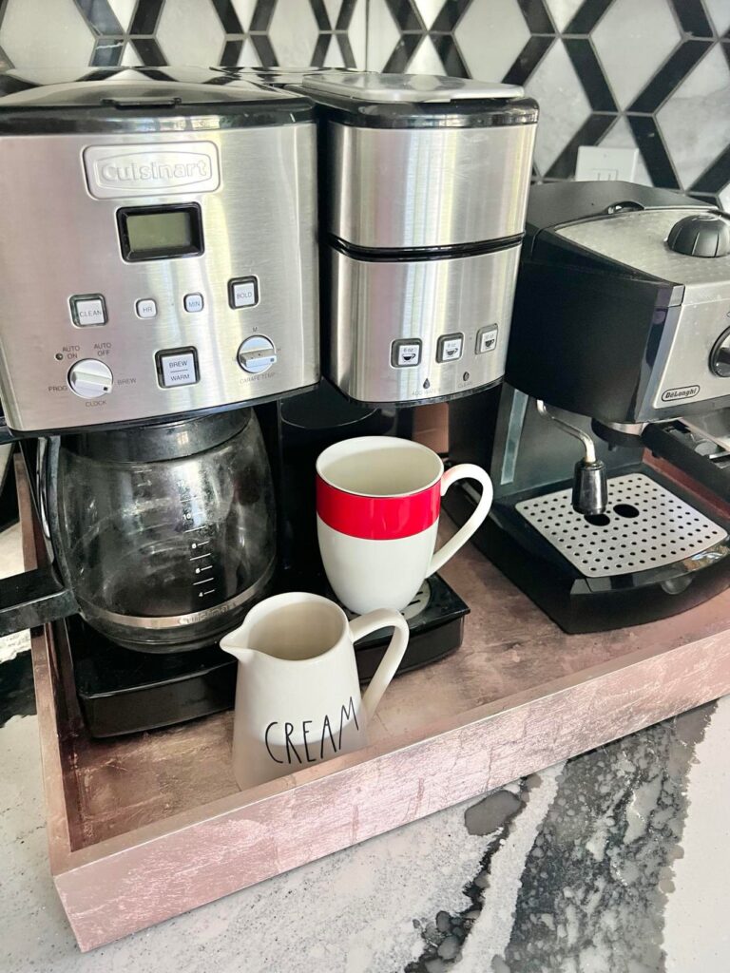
distance camera to the black plastic base @ column 211, row 672 ... 0.741 m
distance from camera to the steam wand @ column 583, row 470 ... 0.790 m
the cream pitcher @ column 302, row 683 depth value ... 0.661 m
the red stripe mug @ column 387, row 518 z distance from camera ... 0.731 m
measured distance the spot at column 279, row 621 to the glass carafe @ column 165, row 527 ... 0.119 m
the spot at column 251, row 458 camera range ... 0.778 m
